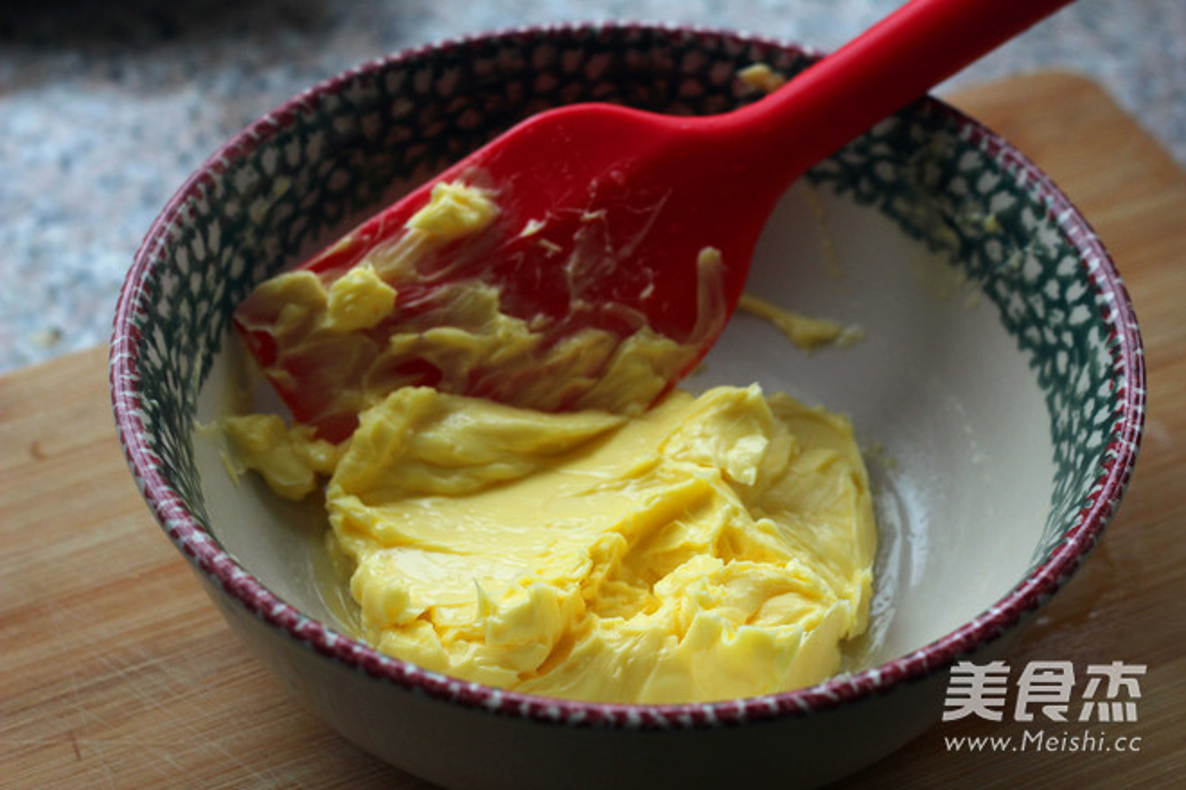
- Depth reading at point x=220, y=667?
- 34.4cm.
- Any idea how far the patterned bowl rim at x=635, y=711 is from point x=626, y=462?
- 9.3cm.
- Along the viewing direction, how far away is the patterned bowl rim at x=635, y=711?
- 28.0cm.
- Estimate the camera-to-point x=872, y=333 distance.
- 40.6cm.
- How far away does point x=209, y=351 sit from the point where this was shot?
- 35.5cm.
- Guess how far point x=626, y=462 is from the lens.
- 36.7cm.
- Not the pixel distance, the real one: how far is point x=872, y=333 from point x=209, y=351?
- 13.8cm.
